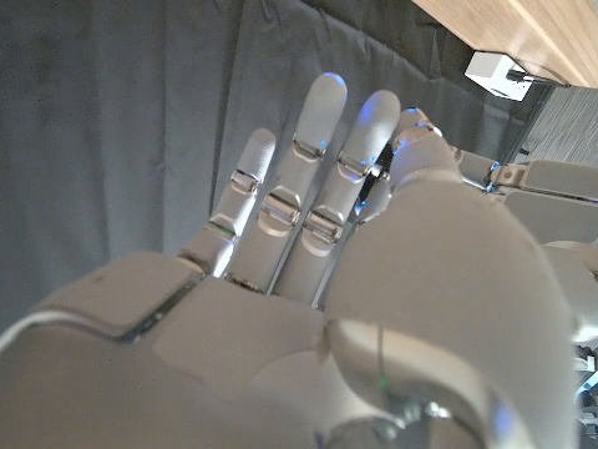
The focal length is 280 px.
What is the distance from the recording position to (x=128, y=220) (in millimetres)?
490

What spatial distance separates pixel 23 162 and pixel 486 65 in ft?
2.69

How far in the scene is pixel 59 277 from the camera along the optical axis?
1.611ft

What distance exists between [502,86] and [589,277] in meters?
0.63

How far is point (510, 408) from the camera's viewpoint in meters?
0.04

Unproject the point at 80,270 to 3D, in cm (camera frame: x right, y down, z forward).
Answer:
(-38.5, 7.5, 49.8)

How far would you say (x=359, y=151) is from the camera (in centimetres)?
11.0

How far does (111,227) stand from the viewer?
485 mm

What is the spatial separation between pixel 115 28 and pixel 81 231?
29.1 centimetres

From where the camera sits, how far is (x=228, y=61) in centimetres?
44.7

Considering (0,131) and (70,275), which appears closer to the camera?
(0,131)

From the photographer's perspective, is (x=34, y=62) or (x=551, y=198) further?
(x=34, y=62)

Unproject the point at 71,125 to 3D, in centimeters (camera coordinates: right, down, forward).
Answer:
(-32.1, -12.9, 40.5)

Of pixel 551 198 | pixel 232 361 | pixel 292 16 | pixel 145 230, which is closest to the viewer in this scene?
pixel 232 361

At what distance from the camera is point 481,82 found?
24.21 inches

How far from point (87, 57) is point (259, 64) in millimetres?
234

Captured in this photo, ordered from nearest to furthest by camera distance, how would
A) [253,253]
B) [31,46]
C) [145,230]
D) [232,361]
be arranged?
[232,361] < [253,253] < [31,46] < [145,230]

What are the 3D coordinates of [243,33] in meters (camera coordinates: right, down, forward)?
(-0.085, -0.272, 0.439)

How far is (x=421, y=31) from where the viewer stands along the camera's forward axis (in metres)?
0.54

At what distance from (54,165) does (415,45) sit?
650mm

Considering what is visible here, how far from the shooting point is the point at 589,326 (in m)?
0.12

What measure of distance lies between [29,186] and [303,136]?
498 millimetres
